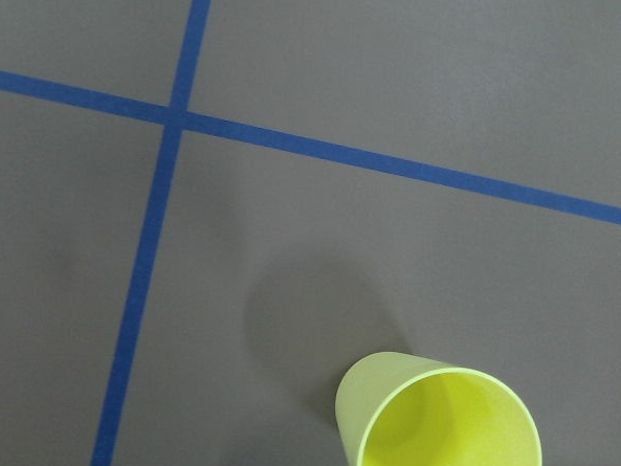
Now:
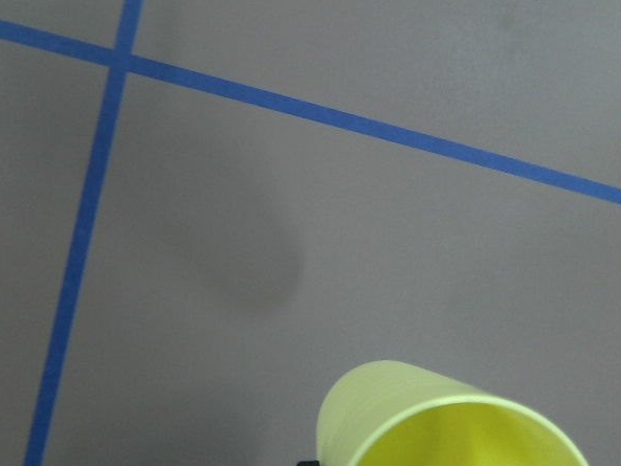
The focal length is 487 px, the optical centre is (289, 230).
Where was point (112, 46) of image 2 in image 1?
[168, 105]
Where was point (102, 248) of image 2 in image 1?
[160, 311]
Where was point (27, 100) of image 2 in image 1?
[83, 162]
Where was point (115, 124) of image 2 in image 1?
[171, 182]
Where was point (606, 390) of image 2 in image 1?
out of view
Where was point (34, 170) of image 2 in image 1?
[89, 233]
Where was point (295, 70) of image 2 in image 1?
[350, 121]
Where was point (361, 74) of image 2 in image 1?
[416, 122]
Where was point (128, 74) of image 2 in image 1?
[183, 132]
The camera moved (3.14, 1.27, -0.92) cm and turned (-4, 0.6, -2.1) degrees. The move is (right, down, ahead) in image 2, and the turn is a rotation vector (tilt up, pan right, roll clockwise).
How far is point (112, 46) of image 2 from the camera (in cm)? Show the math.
Same point in image 1: (168, 105)
Lens distortion: small
With the camera's turn undone = (168, 105) rotated by (4, -0.6, 2.1) degrees = (165, 63)
Disparity in x = 165 - 112 = 53 px
Pixels from centre = 165 - 289 = -124 px
Depth = (focal length * move right - pixels from centre * move ahead) / disparity = (487 * 3.14 - (-124) * (-0.92)) / 53 = (1529.18 - 114.08) / 53 = 1415.1 / 53 = 26.7 cm
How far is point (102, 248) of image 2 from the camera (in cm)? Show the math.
Same point in image 1: (160, 311)
Lens distortion: small
With the camera's turn undone = (160, 311) rotated by (4, -0.6, 2.1) degrees = (153, 272)
Disparity in x = 153 - 102 = 51 px
Pixels from centre = 153 - 289 = -136 px
Depth = (focal length * move right - pixels from centre * move ahead) / disparity = (487 * 3.14 - (-136) * (-0.92)) / 51 = (1529.18 - 125.12) / 51 = 1404.06 / 51 = 27.5 cm
